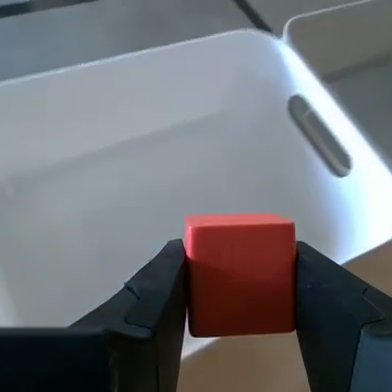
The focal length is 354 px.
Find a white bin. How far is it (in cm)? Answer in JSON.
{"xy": [127, 164], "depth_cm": 23.4}
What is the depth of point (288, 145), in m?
0.23
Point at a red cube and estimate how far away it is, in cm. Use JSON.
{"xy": [241, 271], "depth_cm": 9.3}
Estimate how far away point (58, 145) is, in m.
0.20
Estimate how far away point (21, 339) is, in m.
0.03
